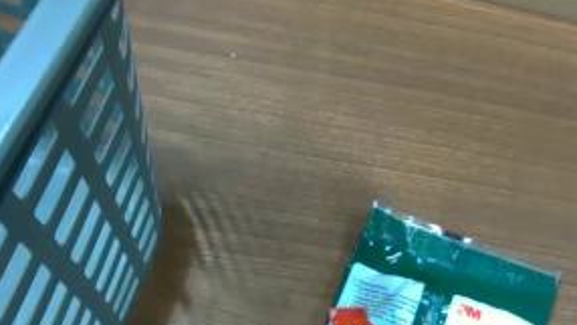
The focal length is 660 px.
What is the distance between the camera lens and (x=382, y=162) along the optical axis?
0.479 m

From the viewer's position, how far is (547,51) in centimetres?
52.2

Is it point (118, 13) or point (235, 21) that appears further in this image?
point (235, 21)

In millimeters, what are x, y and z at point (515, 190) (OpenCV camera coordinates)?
(168, 20, 466)

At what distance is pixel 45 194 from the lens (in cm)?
24.7

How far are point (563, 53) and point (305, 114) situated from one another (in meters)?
0.220

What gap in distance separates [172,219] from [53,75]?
282 mm

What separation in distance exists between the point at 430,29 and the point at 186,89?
0.200 meters

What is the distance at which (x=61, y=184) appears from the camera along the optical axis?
25.7cm

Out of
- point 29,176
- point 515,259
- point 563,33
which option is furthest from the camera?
point 563,33

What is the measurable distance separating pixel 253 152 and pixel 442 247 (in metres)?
0.153

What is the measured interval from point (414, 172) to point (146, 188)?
0.669 feet

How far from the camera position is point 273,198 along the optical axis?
469 millimetres

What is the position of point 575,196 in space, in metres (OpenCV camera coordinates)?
(0.213, 0.025, 0.462)

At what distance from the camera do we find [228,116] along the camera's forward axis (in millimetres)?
501

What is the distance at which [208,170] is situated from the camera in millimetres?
481

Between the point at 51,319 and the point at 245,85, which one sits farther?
the point at 245,85

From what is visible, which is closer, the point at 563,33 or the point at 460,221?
the point at 460,221

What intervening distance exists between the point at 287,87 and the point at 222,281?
158 mm

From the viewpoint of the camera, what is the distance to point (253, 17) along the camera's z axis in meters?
0.542

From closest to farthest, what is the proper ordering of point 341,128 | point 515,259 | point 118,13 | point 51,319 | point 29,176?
point 29,176 → point 118,13 → point 51,319 → point 515,259 → point 341,128

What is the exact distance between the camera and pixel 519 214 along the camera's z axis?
45.7 centimetres

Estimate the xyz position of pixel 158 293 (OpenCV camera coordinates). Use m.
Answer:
(-0.084, 0.087, 0.441)
